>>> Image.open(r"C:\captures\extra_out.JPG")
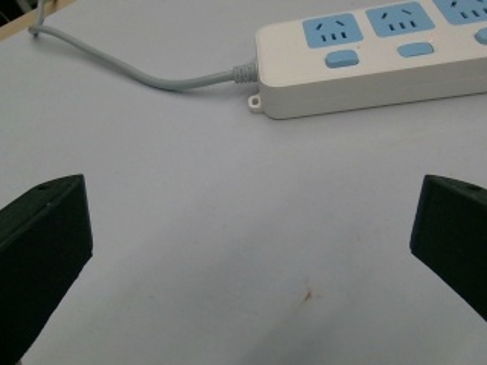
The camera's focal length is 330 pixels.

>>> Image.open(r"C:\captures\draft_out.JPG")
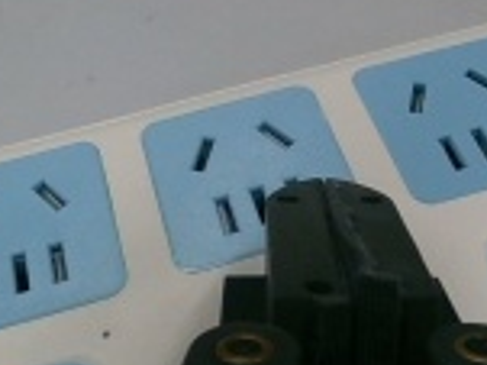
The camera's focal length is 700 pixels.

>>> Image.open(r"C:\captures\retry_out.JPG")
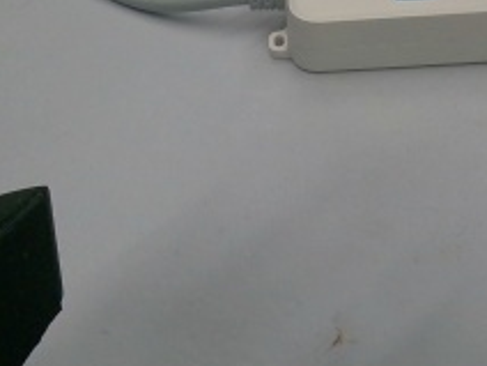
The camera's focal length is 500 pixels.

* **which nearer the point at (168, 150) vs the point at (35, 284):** the point at (35, 284)
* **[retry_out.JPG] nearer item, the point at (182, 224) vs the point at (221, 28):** the point at (182, 224)
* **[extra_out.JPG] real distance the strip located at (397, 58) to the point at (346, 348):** 16.0 cm
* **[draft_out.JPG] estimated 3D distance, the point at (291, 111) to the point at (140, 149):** 2.9 cm
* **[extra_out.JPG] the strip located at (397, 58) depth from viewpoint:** 19.7 cm
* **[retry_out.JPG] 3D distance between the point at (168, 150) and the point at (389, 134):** 8.9 cm
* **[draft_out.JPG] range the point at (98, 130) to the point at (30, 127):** 4.6 cm
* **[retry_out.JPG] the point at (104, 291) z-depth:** 17.6 cm
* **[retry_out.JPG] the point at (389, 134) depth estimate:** 19.6 cm
